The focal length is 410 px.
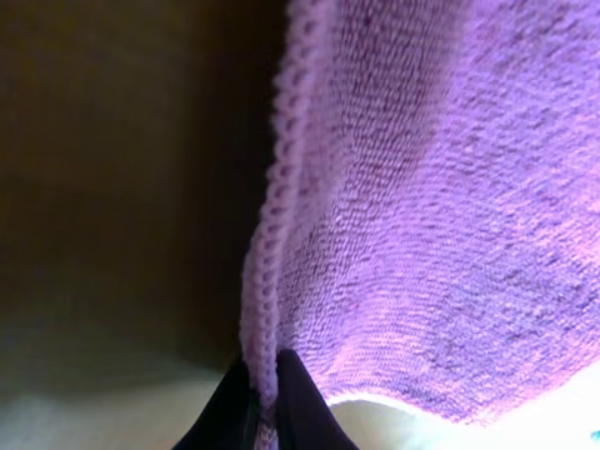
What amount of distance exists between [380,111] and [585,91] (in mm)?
46

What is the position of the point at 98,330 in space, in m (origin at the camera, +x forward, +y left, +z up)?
(0.067, 0.035, -0.018)

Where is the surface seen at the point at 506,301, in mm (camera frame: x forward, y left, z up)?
(110, -53, -20)

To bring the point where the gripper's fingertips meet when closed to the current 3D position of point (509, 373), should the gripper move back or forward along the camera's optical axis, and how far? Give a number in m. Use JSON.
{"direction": "forward", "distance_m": 0.023}

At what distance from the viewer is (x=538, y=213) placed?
0.100 m

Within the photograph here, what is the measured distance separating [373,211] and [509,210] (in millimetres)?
36

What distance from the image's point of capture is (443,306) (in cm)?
10.8

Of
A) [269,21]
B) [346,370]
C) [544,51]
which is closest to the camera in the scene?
[269,21]

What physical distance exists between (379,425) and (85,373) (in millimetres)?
126

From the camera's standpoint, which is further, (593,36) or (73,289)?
(593,36)

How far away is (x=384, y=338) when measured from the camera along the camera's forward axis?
0.349 ft

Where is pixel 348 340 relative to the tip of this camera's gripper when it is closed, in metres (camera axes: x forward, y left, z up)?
(0.007, -0.021, 0.005)

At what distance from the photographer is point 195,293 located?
75mm

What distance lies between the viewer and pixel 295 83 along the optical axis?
0.062 metres

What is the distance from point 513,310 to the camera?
111 mm

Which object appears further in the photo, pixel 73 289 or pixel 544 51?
pixel 544 51

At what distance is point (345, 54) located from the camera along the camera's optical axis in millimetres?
66

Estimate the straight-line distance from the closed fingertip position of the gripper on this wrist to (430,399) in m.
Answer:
0.054

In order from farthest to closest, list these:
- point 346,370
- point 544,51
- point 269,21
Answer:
1. point 346,370
2. point 544,51
3. point 269,21

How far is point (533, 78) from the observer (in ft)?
0.274

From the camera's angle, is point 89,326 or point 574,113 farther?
point 574,113

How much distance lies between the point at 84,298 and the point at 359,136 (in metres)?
0.055

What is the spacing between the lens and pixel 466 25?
0.074 meters

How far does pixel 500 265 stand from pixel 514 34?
5.4 centimetres

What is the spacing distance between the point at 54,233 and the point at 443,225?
0.078 meters

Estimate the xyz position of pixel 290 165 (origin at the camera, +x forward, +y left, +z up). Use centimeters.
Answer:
(6.8, 0.2, 1.0)

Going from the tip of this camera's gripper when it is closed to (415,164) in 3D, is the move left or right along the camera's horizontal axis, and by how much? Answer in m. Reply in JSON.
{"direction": "right", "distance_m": 0.032}
